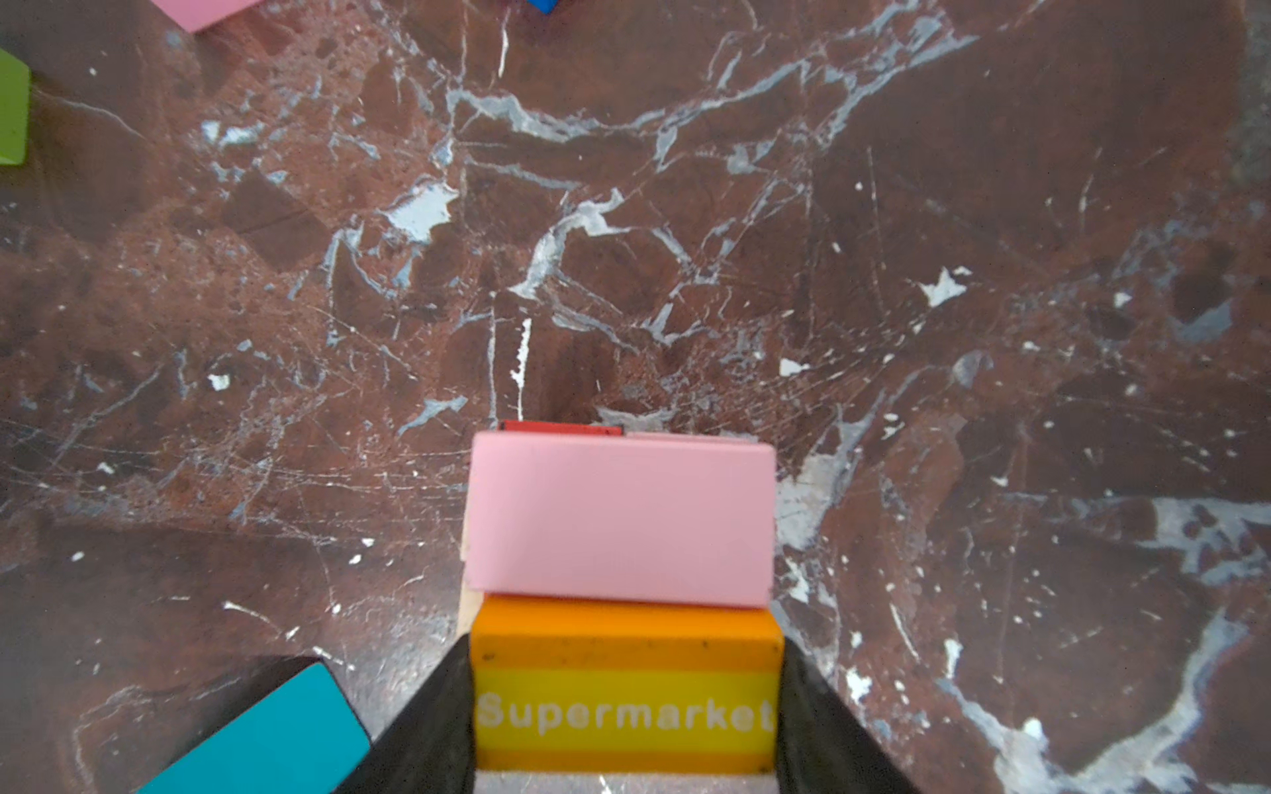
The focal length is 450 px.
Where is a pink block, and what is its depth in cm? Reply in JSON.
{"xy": [637, 517], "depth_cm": 8.8}
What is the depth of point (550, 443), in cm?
8.9
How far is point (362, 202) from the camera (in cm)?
13.7
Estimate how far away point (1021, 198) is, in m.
0.13
